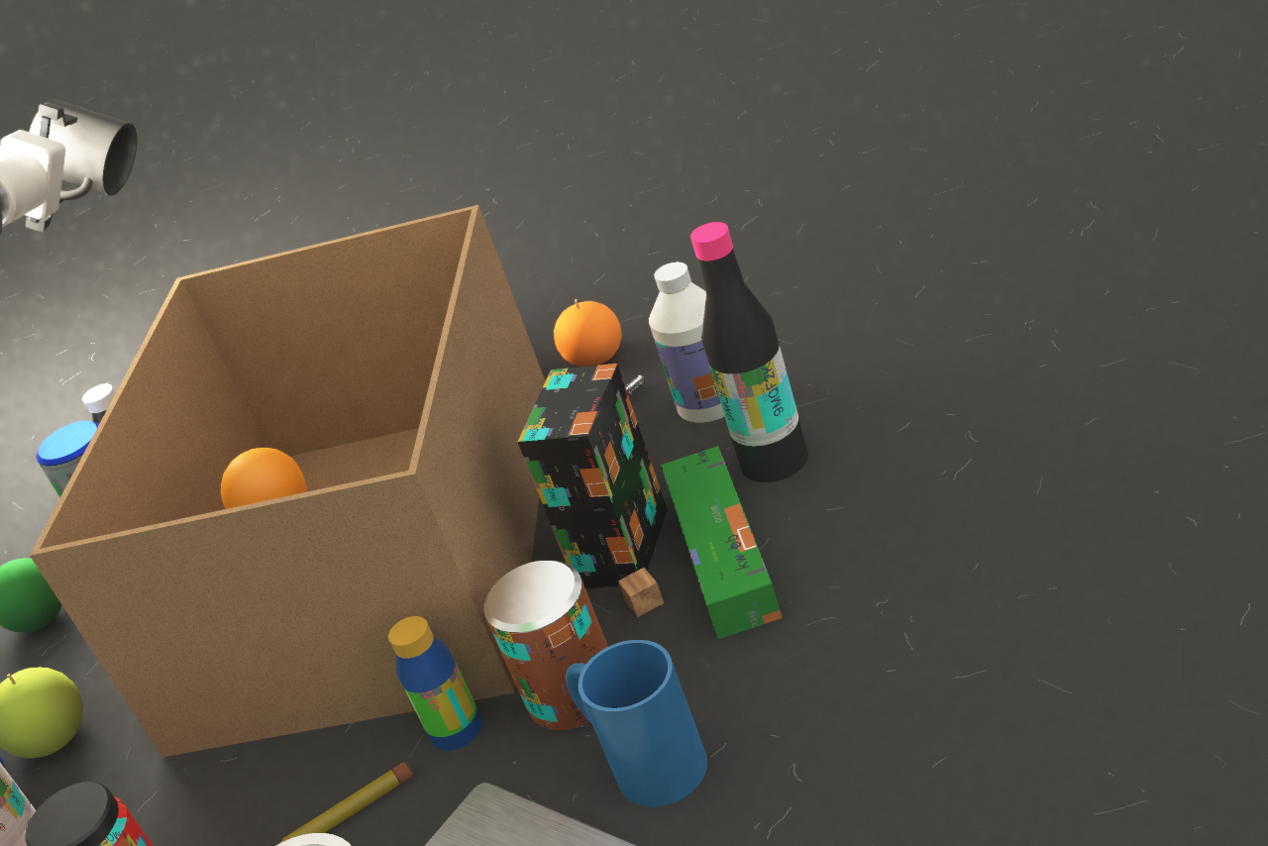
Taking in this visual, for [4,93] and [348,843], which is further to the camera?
[4,93]

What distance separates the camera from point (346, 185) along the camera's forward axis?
2096 mm

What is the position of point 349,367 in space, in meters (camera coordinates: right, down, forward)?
(-0.276, -0.054, 1.500)

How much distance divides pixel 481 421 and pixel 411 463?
0.183 m

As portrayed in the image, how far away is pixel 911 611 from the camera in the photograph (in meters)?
1.149

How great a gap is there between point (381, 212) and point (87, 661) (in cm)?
79.4

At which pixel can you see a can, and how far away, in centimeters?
(544, 636), 109.0 centimeters

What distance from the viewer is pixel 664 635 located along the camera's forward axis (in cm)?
120.3

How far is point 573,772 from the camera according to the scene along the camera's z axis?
43.83 inches

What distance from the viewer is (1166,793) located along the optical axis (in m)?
0.960

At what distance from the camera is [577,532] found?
48.68 inches

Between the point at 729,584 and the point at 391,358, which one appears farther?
the point at 391,358

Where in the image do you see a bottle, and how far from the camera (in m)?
[747, 365], 1.251 m

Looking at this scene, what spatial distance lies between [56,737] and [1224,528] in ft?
3.051

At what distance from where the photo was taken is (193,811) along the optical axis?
118.9cm

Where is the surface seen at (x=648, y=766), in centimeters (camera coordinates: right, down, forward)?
(1.0, 23.1, 104.2)

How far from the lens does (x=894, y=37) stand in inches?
78.36

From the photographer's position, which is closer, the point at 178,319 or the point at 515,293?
the point at 178,319

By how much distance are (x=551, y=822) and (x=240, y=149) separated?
1.527 metres
